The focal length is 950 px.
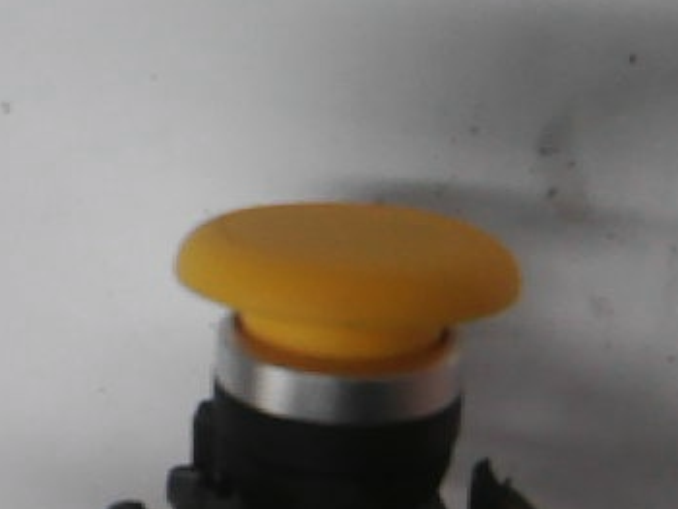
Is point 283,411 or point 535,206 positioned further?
point 535,206

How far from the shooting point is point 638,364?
0.506 feet

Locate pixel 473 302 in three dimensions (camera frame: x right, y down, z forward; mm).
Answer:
(14, 5, 99)

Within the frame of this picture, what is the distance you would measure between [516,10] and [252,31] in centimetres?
4.1

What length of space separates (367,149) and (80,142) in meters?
0.048

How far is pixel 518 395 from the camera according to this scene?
157 millimetres

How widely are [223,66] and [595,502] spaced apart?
94 mm

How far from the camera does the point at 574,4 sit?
0.149 metres

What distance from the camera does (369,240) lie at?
0.336 feet

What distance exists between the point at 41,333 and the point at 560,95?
95mm

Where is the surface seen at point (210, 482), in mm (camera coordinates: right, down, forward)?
(-15, 27, 110)

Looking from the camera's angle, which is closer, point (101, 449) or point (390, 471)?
point (390, 471)

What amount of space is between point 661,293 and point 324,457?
0.253 feet

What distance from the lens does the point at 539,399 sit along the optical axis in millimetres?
157

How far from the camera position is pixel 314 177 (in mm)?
155

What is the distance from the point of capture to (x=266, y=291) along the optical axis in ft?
0.314

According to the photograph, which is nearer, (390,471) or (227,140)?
(390,471)

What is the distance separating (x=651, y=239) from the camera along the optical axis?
152mm

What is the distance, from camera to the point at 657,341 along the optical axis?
0.154 m

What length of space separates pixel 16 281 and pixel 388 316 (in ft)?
0.299

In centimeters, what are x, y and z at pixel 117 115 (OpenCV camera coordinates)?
(-3.6, -2.3, 15.7)
